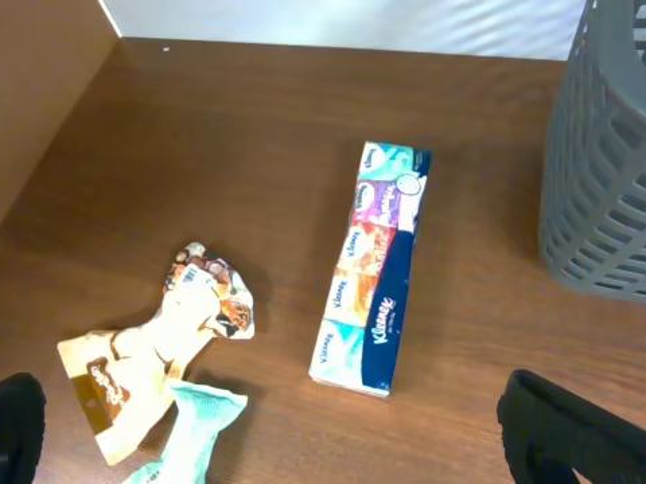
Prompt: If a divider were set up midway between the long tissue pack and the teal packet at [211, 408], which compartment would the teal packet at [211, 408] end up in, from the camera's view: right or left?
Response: left

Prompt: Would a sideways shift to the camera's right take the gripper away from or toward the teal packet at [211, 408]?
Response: away from

